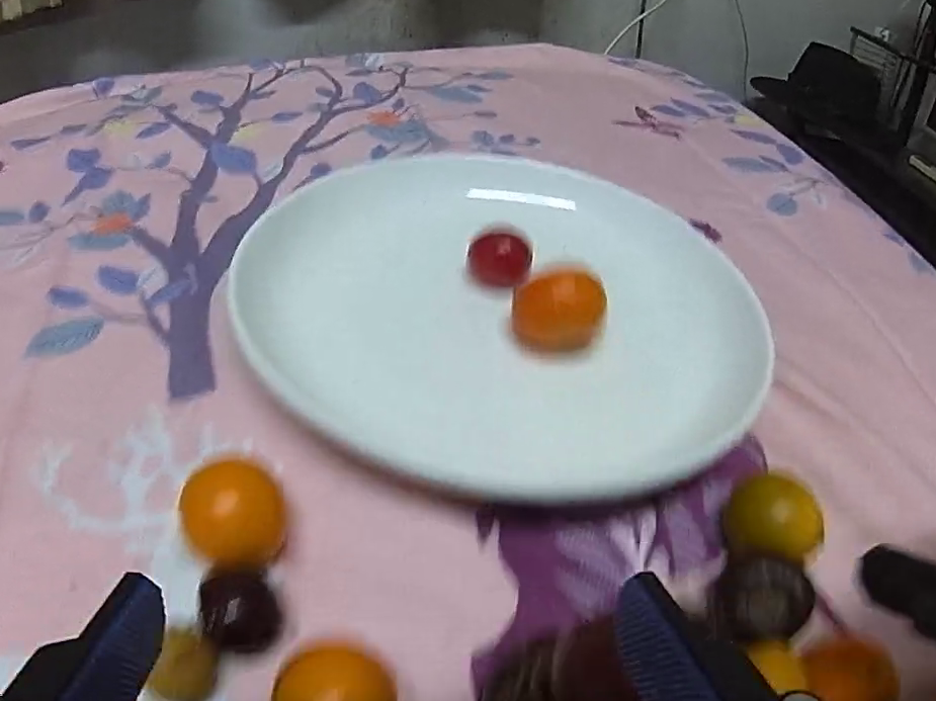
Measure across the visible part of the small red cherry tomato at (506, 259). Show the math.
Real size: about 3.2 cm
Edge pixels: (466, 259), (531, 259)
Apparent size = 531 - 466 = 65 px
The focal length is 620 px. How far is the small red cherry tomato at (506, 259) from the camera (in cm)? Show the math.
Distance from the camera = focal length * real size / apparent size = 620 * 3.2 / 65 = 30.5 cm
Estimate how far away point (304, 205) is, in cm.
32.1
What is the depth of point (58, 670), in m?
0.08
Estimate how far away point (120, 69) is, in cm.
86.5
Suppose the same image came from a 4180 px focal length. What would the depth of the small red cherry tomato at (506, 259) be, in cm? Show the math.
Distance from the camera = focal length * real size / apparent size = 4180 * 3.2 / 65 = 205.8 cm
